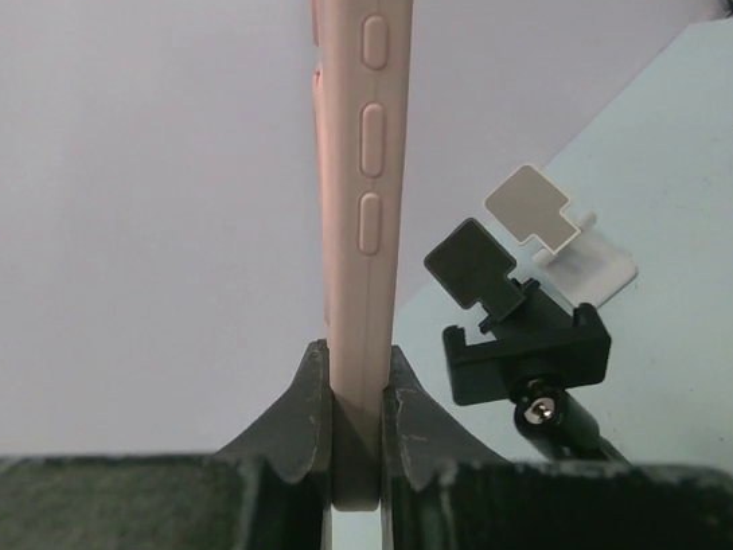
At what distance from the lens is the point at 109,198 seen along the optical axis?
25.44 inches

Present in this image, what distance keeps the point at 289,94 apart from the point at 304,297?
0.896 ft

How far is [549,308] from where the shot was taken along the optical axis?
52.8cm

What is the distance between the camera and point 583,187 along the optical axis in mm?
638

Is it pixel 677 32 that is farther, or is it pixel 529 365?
pixel 677 32

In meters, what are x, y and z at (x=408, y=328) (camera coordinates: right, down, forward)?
(0.057, 0.074, 0.726)

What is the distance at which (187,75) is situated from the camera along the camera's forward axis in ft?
2.017

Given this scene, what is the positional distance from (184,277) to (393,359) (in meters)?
0.637

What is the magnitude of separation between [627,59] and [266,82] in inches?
19.33

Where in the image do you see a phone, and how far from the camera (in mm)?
[355, 209], 88 mm

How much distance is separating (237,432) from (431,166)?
666mm

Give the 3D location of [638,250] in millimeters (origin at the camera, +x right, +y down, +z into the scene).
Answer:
(262, -23, 502)

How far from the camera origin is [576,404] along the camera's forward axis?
0.759 feet

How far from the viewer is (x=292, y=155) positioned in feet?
2.200

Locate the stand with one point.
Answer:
(526,342)

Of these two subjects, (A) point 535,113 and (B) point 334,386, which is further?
(A) point 535,113

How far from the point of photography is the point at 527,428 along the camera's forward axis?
0.228 metres

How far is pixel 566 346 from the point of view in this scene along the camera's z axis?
23.8 centimetres

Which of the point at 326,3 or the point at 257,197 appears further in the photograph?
the point at 257,197
